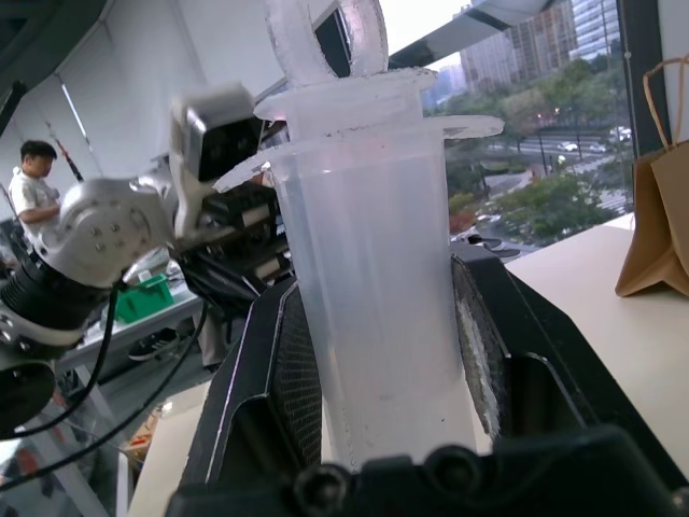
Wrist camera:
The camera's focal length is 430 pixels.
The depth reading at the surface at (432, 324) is 85mm.
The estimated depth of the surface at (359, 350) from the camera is 85mm.
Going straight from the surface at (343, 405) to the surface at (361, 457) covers 13mm.
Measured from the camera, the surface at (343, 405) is 92mm away.
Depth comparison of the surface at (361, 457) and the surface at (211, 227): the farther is the surface at (211, 227).
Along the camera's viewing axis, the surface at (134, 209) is 264mm out.
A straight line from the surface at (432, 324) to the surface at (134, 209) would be 236mm long.
